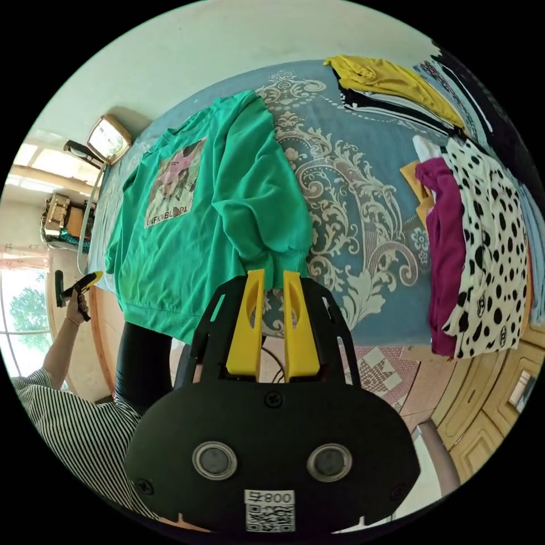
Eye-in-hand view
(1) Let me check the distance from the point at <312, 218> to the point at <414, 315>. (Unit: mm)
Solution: Roughly 288 mm.
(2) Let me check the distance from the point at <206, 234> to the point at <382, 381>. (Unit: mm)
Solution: Roughly 1369 mm.
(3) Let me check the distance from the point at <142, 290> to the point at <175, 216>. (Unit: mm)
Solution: Roughly 272 mm.
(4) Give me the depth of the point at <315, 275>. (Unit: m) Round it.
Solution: 0.30 m from the camera.
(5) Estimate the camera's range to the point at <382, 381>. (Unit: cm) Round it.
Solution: The camera is 85 cm from the point at <382, 381>.
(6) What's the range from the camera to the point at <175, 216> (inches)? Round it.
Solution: About 17 in from the camera.
